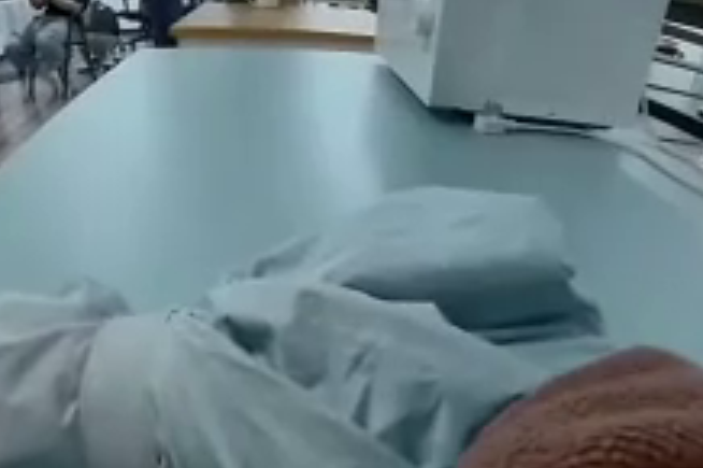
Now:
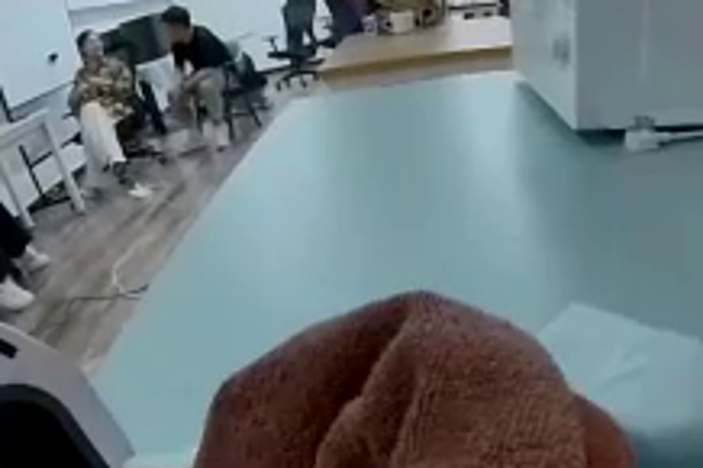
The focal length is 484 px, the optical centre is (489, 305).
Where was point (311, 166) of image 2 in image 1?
[153, 108]
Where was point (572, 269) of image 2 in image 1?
hidden
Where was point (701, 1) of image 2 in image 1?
[561, 6]
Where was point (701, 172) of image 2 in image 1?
[540, 158]
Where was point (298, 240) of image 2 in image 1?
[131, 170]
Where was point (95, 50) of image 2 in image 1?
out of view
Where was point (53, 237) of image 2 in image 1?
out of view
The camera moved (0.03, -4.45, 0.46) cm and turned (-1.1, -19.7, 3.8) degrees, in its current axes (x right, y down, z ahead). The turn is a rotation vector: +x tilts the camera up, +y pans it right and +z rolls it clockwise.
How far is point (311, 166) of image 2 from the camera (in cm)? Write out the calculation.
Same point in image 1: (153, 108)
Lens distortion: too large to triangulate
Depth ~ 56.5 cm
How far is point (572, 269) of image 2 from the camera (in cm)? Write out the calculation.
Same point in image 1: hidden, so can't triangulate
Depth ~ 33.9 cm
